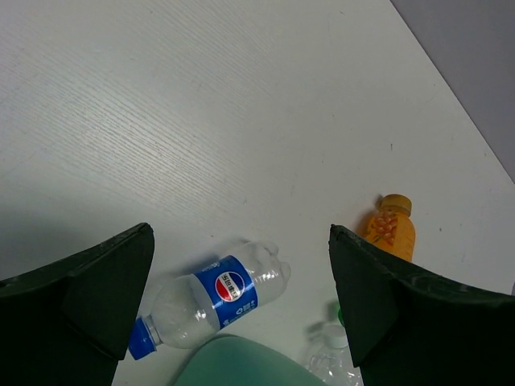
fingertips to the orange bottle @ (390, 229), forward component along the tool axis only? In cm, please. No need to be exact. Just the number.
14
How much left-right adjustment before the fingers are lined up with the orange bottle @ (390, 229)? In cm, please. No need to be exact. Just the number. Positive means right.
+18
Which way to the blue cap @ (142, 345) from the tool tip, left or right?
left
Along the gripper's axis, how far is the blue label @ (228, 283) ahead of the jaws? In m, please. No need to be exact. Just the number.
0.04
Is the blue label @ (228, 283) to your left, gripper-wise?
Yes.
